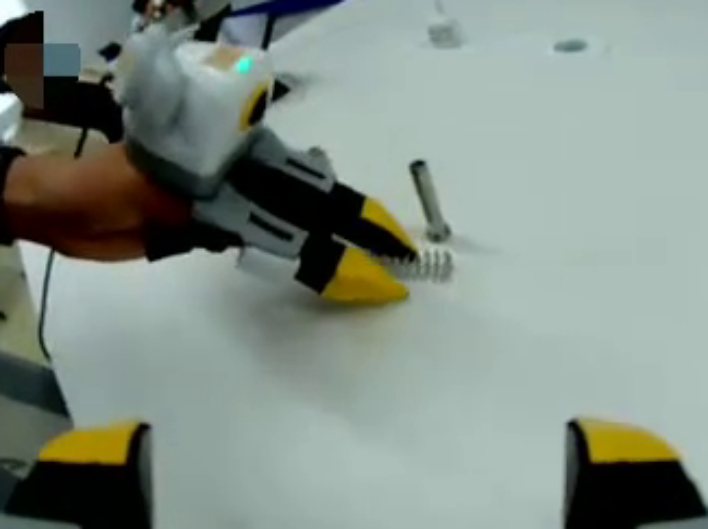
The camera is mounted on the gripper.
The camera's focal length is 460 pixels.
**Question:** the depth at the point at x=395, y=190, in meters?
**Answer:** 0.352 meters.

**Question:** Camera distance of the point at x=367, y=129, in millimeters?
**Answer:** 445 millimeters.

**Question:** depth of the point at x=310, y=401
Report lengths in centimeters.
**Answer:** 24.1 centimeters.

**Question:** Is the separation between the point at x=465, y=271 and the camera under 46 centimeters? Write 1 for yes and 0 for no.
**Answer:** 1

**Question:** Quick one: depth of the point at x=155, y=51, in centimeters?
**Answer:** 17.5 centimeters.

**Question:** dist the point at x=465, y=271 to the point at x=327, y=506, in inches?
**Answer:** 6.1 inches.

